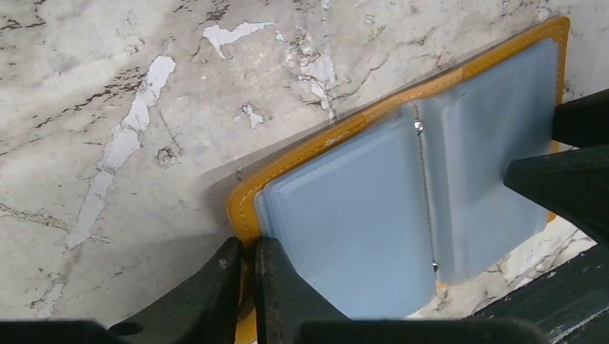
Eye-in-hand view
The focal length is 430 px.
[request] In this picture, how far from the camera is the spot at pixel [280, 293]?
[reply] 9.2 centimeters
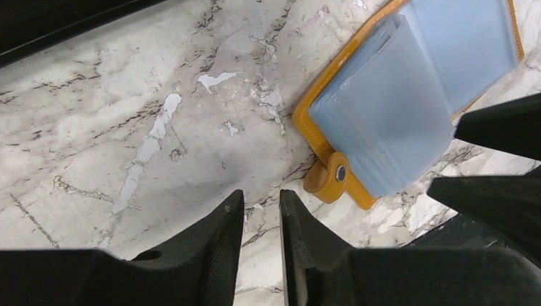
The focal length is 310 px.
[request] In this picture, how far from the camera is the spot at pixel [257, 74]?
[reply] 15.6 centimeters
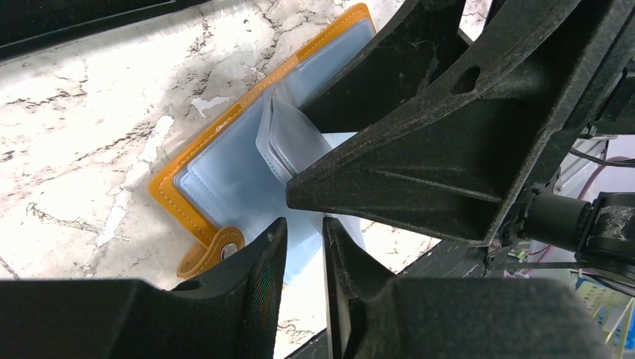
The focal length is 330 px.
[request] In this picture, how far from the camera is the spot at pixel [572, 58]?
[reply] 8.0 centimeters
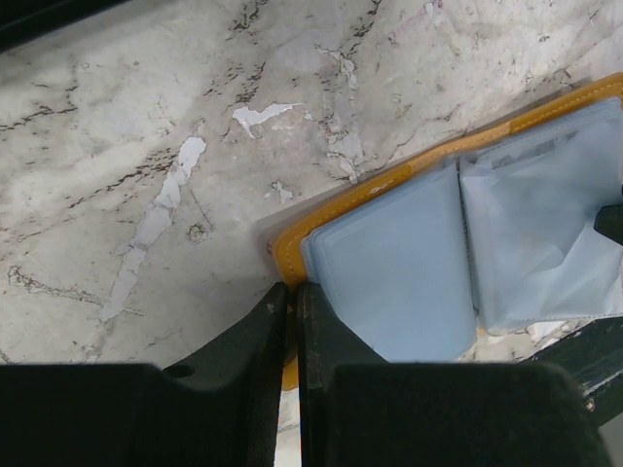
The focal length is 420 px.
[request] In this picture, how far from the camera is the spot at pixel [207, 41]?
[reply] 11.2 centimeters
